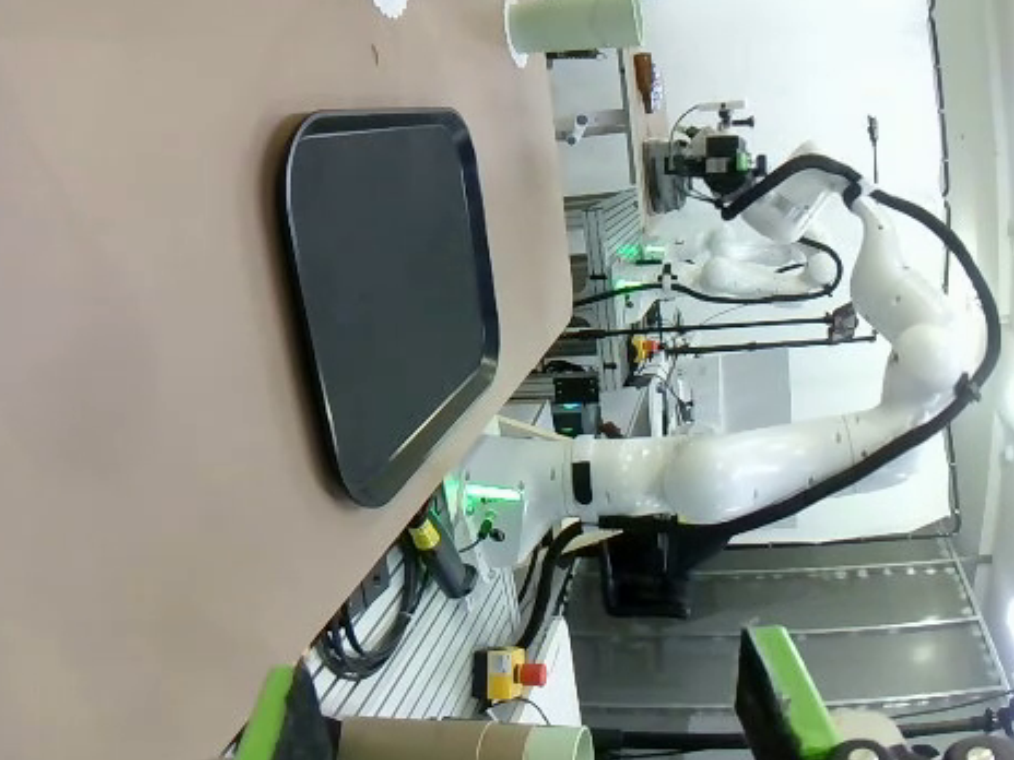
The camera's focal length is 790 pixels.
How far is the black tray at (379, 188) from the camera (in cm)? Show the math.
Physical span ~ 26.3 cm
Opposite edges: (367, 112), (415, 467)
Span in pixels = sqrt((415 - 367)**2 + (467 - 112)**2) = 358 px
Distance from the camera = focal length * physical span / span in pixels = 790 * 26.3 / 358 = 58.0 cm
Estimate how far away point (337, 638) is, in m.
0.729
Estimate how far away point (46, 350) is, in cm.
27.1
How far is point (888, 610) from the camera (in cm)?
381.3
